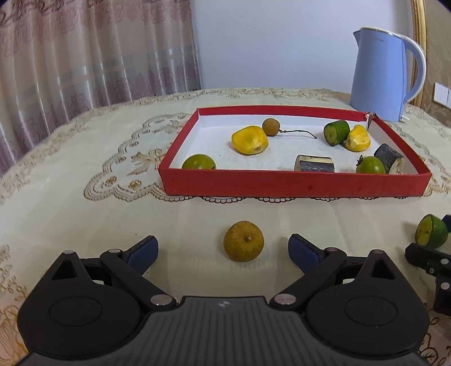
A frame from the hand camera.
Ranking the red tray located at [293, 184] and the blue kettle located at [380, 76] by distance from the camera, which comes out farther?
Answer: blue kettle
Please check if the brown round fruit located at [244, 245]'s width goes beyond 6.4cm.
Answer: No
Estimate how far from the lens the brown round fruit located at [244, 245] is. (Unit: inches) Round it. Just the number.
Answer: 5
